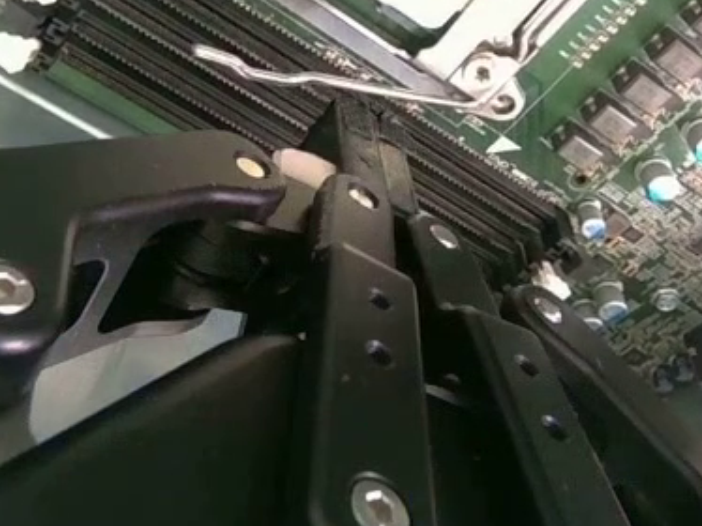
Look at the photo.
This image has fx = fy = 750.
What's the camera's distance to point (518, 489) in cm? The distance from the camera to point (518, 489) is 7.9 cm.
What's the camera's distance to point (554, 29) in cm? The distance from the camera to point (554, 29) is 16.5 cm.
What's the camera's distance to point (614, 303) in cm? The distance from the camera to point (614, 303) is 21.7 cm.
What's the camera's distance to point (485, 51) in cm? The distance from the camera to point (485, 51) is 16.9 cm.
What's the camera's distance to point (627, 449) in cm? The distance from the camera to point (627, 449) is 10.3 cm.
